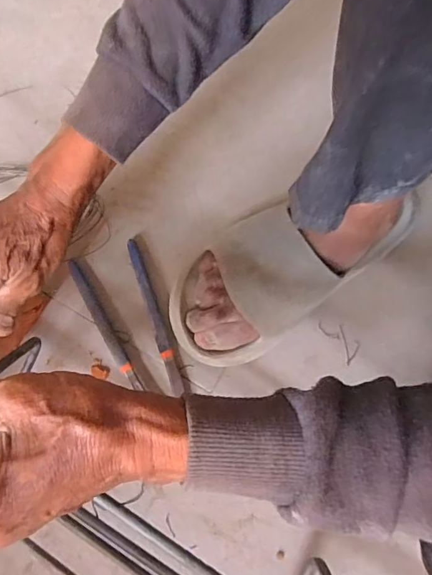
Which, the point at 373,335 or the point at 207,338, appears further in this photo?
the point at 373,335

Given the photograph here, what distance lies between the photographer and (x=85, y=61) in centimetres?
54.3

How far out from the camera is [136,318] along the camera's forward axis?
459mm

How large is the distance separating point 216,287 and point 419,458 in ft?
0.794

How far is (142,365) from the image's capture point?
44.8 cm

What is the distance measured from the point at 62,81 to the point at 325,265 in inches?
14.36

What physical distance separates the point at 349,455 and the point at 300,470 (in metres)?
0.022

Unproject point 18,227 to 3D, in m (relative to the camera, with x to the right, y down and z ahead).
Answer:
(-0.135, -0.041, 0.290)

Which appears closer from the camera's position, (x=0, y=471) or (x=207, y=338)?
(x=0, y=471)

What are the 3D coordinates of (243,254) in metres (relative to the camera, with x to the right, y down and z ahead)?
(0.018, -0.032, 0.447)

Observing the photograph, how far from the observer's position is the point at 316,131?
571 millimetres

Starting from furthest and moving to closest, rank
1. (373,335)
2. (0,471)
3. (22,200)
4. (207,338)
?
1. (373,335)
2. (207,338)
3. (22,200)
4. (0,471)

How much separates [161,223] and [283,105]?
0.209m

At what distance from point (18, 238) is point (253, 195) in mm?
297

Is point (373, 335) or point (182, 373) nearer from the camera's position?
point (182, 373)

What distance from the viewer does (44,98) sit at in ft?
1.649

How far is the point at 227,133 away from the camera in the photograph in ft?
1.748

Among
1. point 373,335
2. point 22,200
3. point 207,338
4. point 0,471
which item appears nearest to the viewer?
point 0,471

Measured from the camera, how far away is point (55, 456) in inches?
7.97

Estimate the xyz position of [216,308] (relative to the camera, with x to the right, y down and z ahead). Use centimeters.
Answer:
(-0.7, 1.9, 43.4)

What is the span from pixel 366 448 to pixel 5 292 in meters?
0.228

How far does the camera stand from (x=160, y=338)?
17.43 inches

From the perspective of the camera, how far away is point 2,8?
0.529 meters
